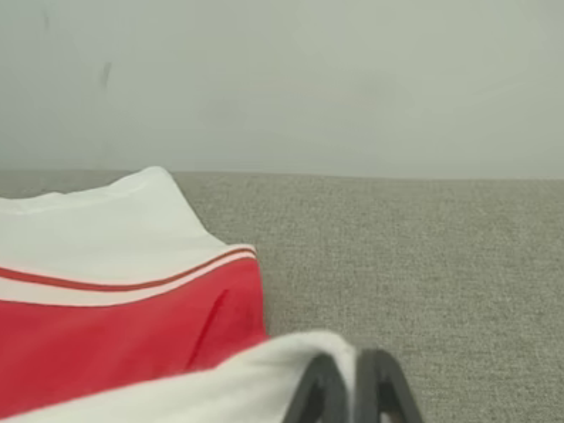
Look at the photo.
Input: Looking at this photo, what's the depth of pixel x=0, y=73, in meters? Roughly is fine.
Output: around 0.50 meters
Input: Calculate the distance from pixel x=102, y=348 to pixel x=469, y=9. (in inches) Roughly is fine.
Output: around 13 inches
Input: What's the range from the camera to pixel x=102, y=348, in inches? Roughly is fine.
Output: around 8 inches
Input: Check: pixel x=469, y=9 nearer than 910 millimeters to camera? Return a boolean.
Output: true
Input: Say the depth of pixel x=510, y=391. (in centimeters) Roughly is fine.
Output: around 21 centimeters
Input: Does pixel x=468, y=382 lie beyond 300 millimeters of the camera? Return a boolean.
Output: false
